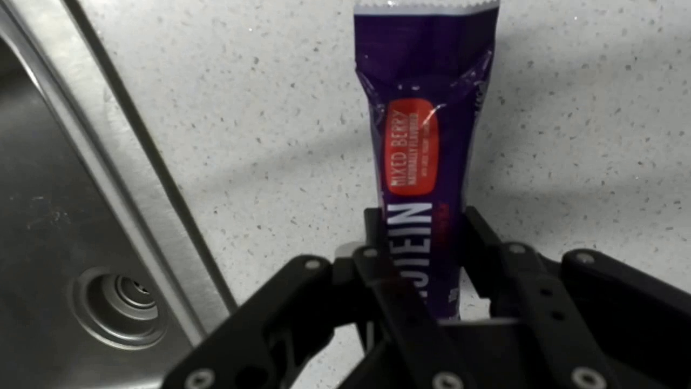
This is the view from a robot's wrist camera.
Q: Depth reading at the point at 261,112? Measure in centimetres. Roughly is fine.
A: about 21 centimetres
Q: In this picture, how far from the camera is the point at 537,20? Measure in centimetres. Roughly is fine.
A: about 18 centimetres
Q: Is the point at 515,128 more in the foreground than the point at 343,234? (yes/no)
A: yes
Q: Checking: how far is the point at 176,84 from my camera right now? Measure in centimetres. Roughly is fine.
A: about 21 centimetres
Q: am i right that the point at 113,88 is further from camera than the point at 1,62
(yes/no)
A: no
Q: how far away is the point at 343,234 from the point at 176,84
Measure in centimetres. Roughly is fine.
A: about 12 centimetres
